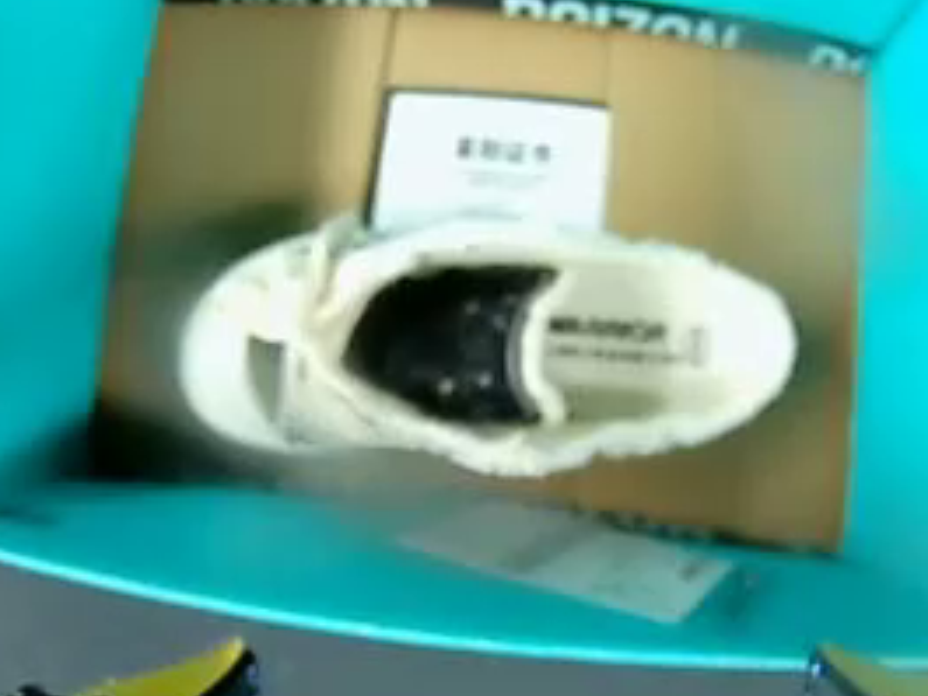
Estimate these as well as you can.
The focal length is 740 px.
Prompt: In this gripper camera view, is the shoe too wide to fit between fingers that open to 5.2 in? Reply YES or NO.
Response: NO

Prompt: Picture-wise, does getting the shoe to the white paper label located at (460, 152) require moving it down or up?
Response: Up

